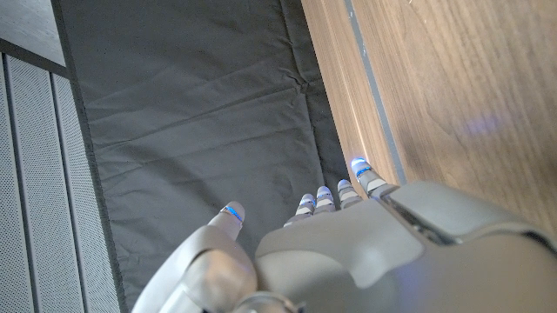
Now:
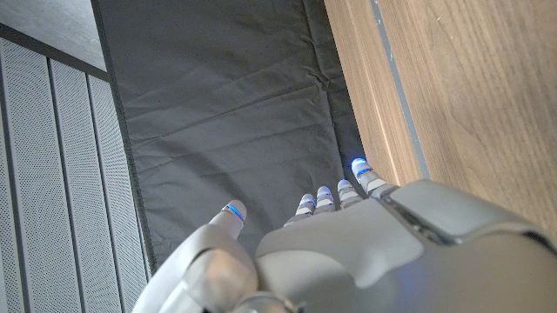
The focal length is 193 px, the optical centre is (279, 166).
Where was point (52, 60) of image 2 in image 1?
[9, 56]
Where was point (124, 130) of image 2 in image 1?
[85, 134]
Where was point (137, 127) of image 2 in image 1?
[101, 130]
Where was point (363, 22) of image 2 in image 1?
[336, 17]
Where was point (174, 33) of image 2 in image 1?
[143, 29]
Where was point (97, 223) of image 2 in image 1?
[60, 236]
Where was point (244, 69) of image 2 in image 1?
[220, 70]
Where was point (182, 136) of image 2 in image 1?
[152, 140]
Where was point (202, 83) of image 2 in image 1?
[174, 84]
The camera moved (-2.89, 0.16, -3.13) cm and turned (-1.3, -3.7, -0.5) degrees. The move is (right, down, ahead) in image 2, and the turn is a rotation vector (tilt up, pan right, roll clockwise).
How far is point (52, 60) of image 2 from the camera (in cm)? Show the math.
In image 1: (9, 56)
Lens distortion: small, but non-square pixels can throw off triangulation
Depth by eye ≈ 119.6 cm
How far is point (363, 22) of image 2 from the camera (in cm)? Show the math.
In image 1: (336, 17)
Lens distortion: small, but non-square pixels can throw off triangulation
Depth by eye ≈ 31.8 cm
